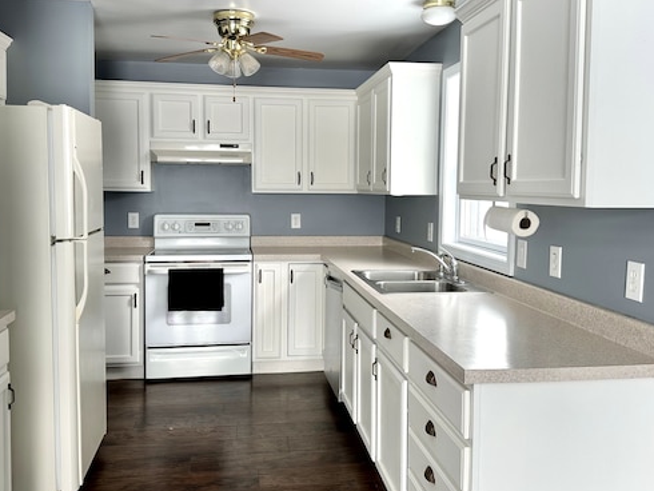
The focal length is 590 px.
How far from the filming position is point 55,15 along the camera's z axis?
3.15 meters

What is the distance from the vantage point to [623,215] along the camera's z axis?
6.11ft

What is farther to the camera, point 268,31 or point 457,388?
point 268,31

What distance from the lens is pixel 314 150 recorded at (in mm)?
4548

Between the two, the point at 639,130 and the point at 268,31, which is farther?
the point at 268,31

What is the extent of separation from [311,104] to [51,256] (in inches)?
102

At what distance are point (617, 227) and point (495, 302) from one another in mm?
709

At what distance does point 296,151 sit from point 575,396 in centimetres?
325

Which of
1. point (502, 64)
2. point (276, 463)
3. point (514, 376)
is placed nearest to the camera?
point (514, 376)

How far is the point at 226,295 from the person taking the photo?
4.17 metres

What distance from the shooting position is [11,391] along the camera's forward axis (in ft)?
7.79

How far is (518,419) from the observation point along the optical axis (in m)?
1.61

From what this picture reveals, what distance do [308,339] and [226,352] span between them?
604 mm

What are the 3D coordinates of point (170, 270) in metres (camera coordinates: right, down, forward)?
(-1.07, 0.17, 4.05)

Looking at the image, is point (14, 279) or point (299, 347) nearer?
point (14, 279)

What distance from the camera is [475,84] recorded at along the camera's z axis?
2237 mm

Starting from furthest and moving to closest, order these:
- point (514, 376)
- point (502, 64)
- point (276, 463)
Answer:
point (276, 463)
point (502, 64)
point (514, 376)

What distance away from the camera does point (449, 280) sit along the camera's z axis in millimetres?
3086

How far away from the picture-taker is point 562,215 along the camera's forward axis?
7.26 ft

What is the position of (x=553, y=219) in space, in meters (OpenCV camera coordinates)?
(0.87, -0.10, 2.28)

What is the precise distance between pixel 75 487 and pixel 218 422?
1.02 meters

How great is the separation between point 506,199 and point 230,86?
9.48 ft

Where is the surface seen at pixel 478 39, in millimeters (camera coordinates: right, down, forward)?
(565, -770, 2197)
